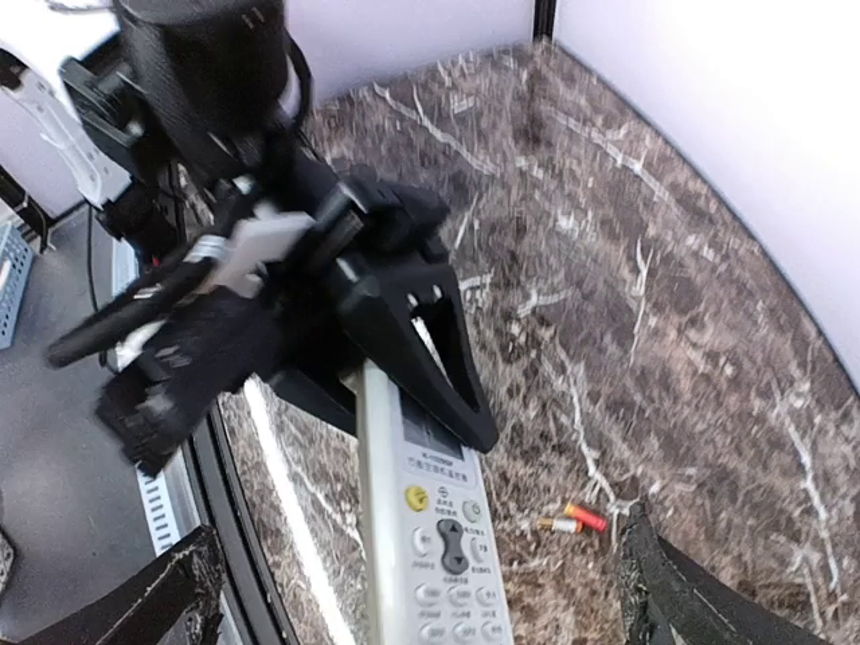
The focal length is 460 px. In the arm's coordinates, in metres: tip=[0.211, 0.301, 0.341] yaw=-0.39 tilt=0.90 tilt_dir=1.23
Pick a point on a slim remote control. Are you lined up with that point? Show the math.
Slim remote control: pixel (433, 539)
Going straight down, the gripper lands at: (425, 552)
Gap right in the picture ≈ 0.002 m
Gap up in the picture ≈ 0.003 m
Picture right, in the arm's axes = (cos(yaw), sin(yaw)) = (cos(-0.39), sin(-0.39)) = (0.925, -0.380)
Picture up, in the arm's axes = (-sin(yaw), cos(yaw)) = (0.380, 0.925)
Move = gap right · picture right + gap up · picture up = 0.002 · (0.925, -0.380) + 0.003 · (0.380, 0.925) = (0.003, 0.002) m
Goal = tip + move = (0.211, 0.301) + (0.003, 0.002) = (0.214, 0.303) m
Length of the move = √(0.003² + 0.002²) = 0.004 m
Lined up (within 0.02 m)? 0.004 < 0.02, so yes
